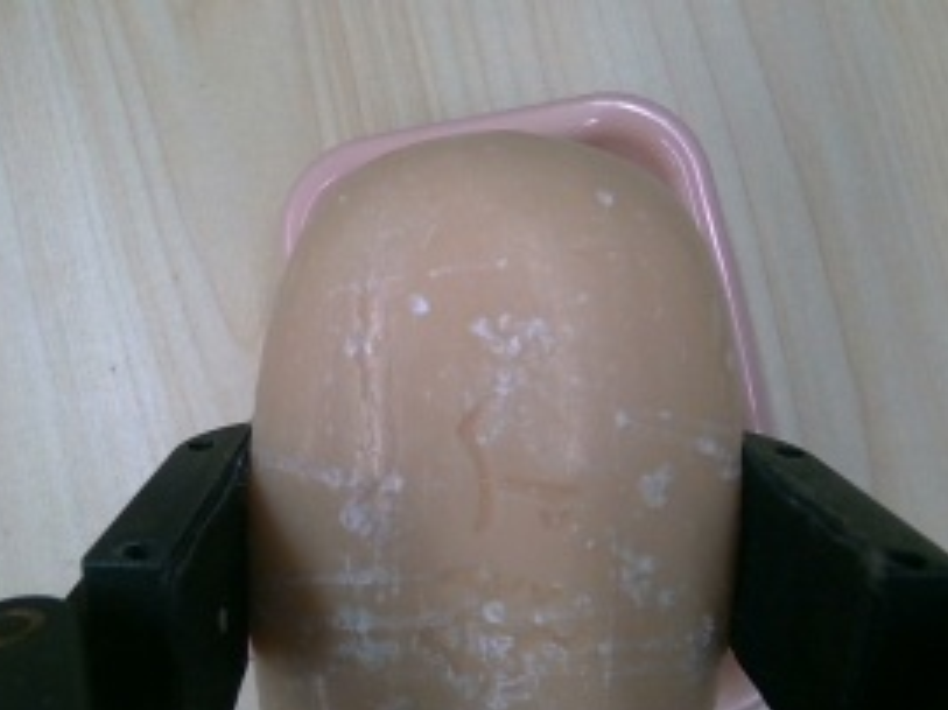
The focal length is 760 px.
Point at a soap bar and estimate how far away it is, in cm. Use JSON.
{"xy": [498, 403], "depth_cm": 7.2}
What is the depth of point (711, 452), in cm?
7.9
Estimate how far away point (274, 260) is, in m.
0.179
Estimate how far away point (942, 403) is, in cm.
17.3
